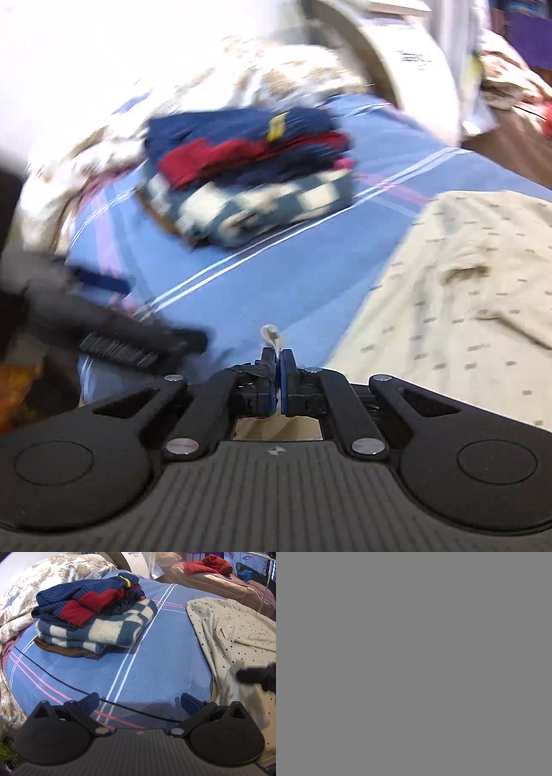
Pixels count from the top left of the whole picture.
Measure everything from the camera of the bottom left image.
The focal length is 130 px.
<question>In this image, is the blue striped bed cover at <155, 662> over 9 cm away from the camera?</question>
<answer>Yes</answer>
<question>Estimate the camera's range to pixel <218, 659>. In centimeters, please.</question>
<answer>Maybe 20.1 cm.</answer>
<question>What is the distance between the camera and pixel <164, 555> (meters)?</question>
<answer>Approximately 0.760 m.</answer>
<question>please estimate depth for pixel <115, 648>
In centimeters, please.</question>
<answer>Pixel <115, 648> sits about 24.2 cm away.</answer>
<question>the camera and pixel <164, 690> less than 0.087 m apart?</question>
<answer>No</answer>
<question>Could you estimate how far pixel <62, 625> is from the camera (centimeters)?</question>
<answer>19.7 cm, roughly.</answer>
